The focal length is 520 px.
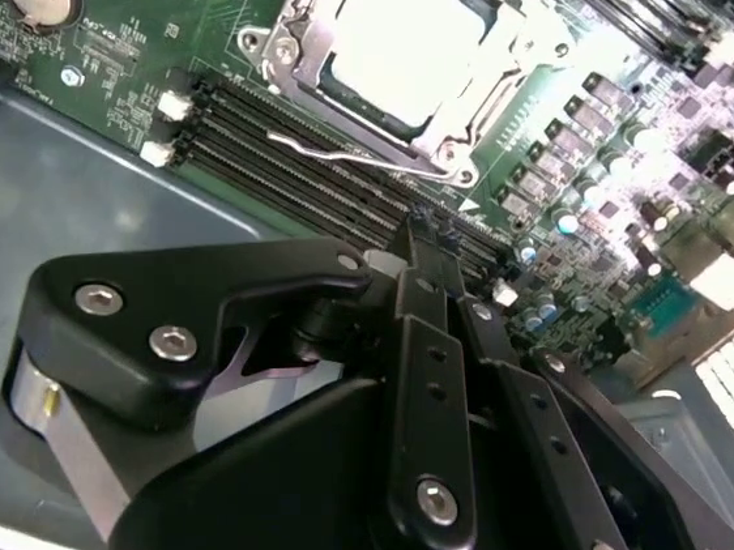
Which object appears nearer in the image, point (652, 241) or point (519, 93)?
point (519, 93)

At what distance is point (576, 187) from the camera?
205 millimetres

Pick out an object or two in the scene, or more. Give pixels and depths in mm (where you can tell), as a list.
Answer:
- cpu cover [495, 84]: 183 mm
- thin wire locking lever [345, 156]

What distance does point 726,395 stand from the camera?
0.618 ft

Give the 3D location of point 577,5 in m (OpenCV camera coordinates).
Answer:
(0.071, -0.090, 0.171)

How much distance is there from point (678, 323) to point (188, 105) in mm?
217

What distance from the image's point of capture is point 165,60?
0.19 m

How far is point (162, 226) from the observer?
0.626 ft

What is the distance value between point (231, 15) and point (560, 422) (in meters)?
0.17

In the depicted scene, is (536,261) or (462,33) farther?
(536,261)

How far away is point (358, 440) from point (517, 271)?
0.15m

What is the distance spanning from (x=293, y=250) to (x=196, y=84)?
0.10 meters

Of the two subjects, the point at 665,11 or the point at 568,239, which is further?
the point at 568,239

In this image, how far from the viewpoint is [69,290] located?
7.2cm

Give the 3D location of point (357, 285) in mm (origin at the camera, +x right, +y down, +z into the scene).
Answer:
(-2, 2, 109)

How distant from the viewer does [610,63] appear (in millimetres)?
180

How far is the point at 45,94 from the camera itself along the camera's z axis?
0.20 m

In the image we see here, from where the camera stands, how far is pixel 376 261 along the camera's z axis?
0.425 ft
